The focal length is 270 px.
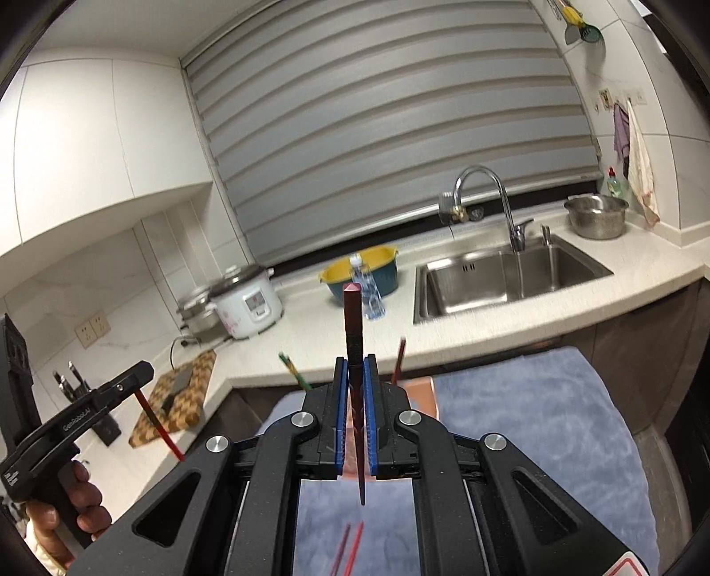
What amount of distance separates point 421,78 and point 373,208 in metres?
0.58

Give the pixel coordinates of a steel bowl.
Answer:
[596,217]

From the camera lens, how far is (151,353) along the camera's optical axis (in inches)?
38.85

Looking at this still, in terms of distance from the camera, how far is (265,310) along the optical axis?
3.106 feet

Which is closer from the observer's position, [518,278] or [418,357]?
[418,357]

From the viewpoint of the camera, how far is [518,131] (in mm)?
777

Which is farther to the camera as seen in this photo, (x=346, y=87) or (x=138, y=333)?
(x=138, y=333)

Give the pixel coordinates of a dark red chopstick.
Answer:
(353, 337)

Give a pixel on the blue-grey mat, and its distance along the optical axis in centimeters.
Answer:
(554, 421), 31.0 centimeters

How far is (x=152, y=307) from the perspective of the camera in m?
1.05

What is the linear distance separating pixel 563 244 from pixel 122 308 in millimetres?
1763

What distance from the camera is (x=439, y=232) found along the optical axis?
1.06 meters

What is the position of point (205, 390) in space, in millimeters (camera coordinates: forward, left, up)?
(693, 445, -273)

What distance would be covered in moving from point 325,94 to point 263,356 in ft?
3.28

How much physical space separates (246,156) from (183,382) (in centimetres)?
95.9

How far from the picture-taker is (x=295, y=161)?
101.9 centimetres

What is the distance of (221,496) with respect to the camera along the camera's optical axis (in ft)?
0.16

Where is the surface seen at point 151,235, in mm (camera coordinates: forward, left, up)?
(999, 955, 291)

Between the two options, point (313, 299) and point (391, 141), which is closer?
point (391, 141)

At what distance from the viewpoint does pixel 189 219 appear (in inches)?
44.78
